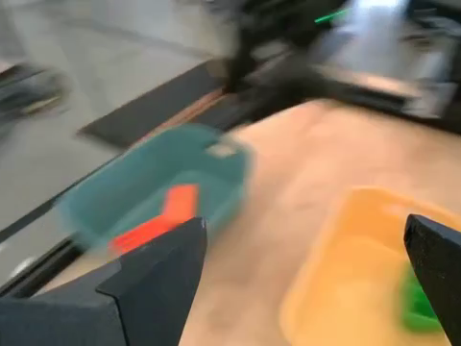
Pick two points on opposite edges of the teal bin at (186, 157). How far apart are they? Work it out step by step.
Physical size ≈ 20.5 cm
Edges: (72, 188), (244, 181)
Size in the image = √((244 - 72)² + (188 - 181)²) = 172 px
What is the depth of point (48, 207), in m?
1.50
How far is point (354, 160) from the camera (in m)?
0.53
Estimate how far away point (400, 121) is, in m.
0.62
